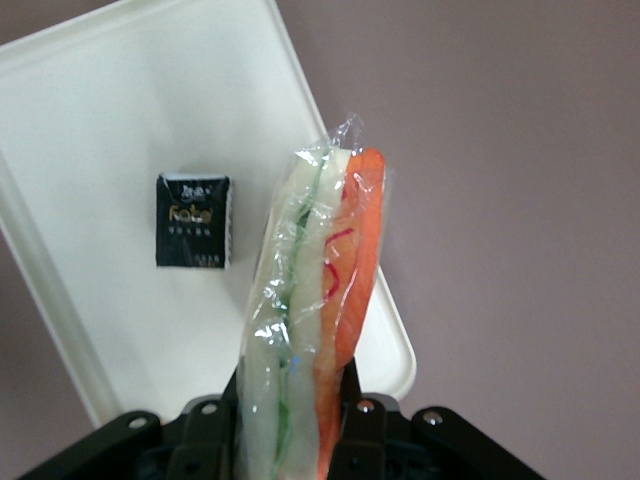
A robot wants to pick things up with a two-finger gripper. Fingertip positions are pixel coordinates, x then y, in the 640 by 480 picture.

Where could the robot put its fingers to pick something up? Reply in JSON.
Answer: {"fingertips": [[152, 219], [246, 223]]}

